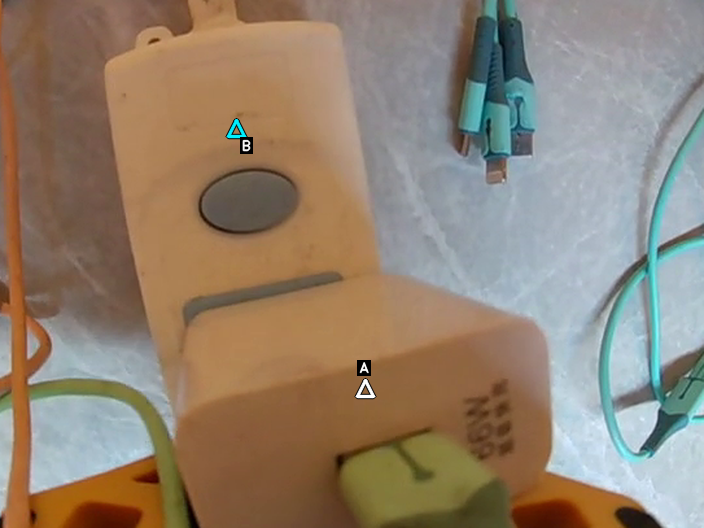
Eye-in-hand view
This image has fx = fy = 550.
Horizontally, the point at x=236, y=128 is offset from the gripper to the left.
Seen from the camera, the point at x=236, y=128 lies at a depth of 4 in.
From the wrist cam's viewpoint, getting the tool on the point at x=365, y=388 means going up.
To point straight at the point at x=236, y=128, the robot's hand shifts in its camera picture up.
